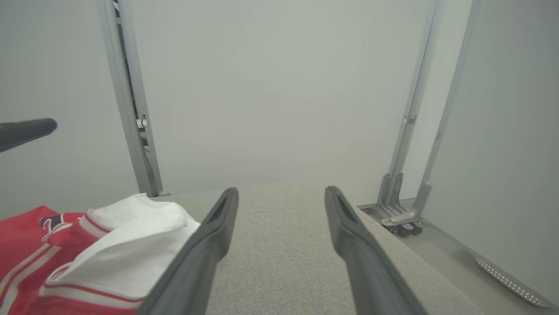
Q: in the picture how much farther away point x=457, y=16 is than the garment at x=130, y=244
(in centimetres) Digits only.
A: 50.6
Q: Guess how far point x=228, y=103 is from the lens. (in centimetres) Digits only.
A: 68.3
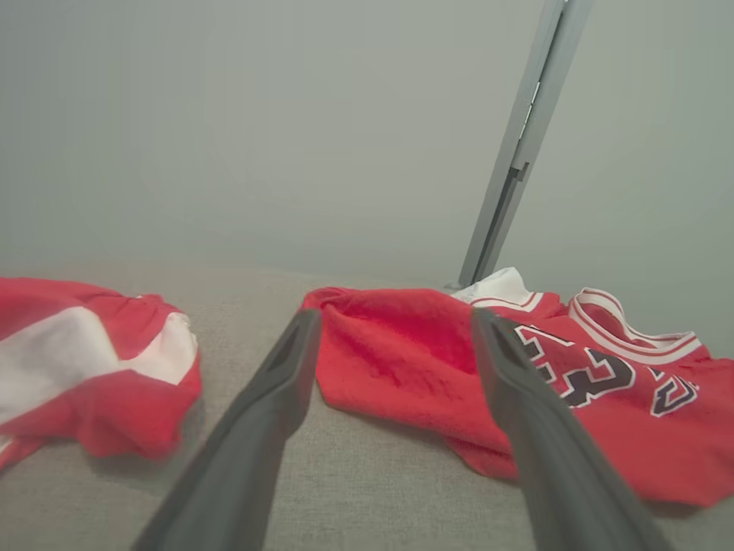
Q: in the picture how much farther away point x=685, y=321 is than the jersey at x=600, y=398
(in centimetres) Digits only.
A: 54.7
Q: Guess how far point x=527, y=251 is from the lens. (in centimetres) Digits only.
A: 72.4
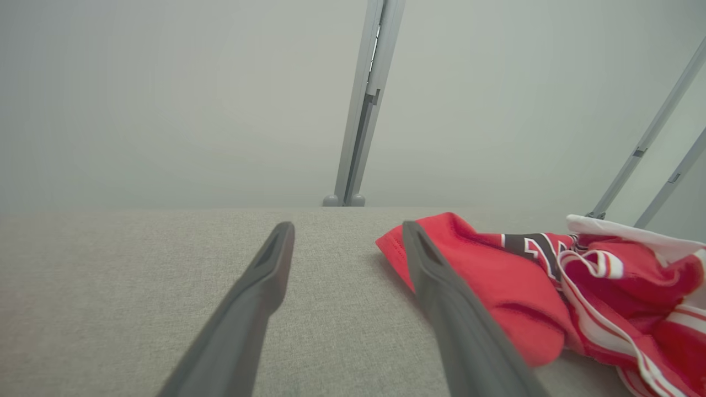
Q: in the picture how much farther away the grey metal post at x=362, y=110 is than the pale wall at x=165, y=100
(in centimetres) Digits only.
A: 13.2
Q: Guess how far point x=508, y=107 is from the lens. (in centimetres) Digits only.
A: 68.4
